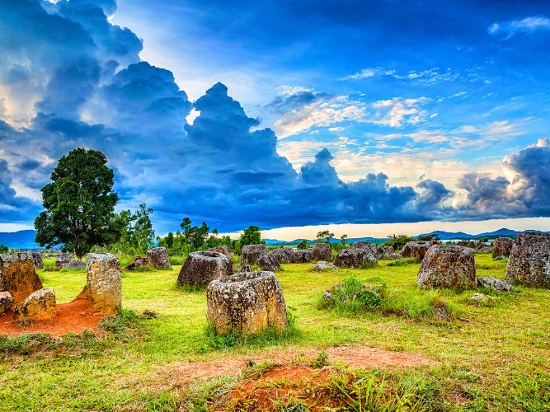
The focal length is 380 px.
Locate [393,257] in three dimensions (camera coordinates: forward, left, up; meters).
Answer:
(30.89, -9.67, -4.22)

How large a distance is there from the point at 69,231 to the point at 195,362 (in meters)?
34.6

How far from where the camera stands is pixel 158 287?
57.2 feet

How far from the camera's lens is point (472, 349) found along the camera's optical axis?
7.07m

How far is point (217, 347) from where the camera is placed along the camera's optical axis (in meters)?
7.50

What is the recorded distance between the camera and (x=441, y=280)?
43.8 feet

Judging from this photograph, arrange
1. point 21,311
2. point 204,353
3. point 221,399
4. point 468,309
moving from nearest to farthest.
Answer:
point 221,399
point 204,353
point 21,311
point 468,309

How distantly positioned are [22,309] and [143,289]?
327 inches

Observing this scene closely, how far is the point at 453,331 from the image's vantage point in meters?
8.51

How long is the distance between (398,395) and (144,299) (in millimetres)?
11800

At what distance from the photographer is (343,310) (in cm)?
1077

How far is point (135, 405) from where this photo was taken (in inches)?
191

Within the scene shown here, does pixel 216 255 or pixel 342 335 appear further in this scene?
pixel 216 255

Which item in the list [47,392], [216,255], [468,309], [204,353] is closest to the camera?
[47,392]

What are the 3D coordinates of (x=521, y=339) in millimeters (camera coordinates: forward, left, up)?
(7883, -5115, -2769)

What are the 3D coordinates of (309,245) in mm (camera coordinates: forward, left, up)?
(46594, -4255, -4856)

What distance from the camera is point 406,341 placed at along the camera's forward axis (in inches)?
306

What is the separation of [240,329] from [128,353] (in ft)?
7.49

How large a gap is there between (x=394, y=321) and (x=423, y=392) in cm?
502

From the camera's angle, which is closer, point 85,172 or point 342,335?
point 342,335

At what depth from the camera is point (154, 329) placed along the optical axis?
926 centimetres

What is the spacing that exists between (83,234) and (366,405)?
3809 cm

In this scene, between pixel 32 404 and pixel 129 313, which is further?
pixel 129 313
